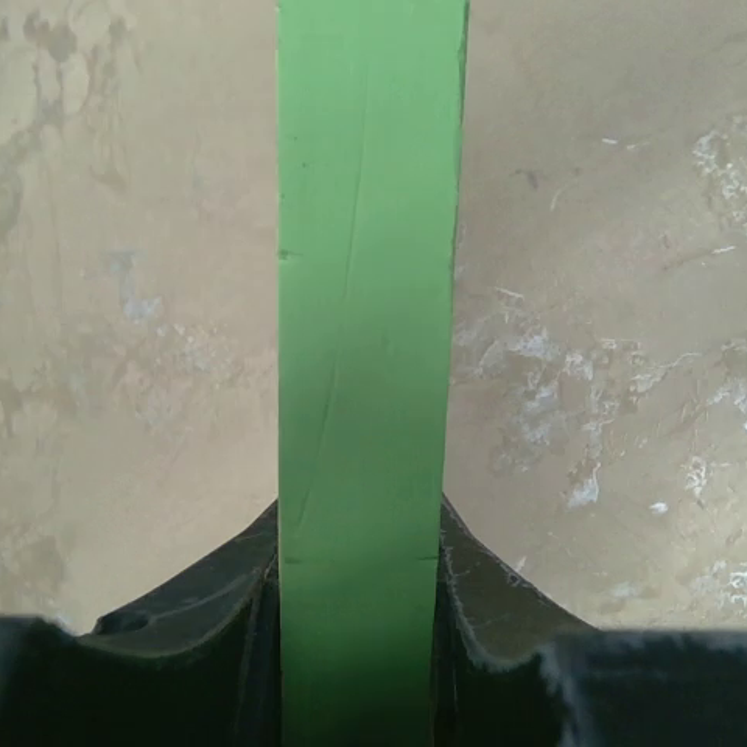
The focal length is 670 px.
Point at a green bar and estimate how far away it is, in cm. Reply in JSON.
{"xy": [371, 53], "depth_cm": 7.2}
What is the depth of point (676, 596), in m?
0.431
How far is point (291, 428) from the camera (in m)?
0.081
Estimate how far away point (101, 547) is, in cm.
50.2
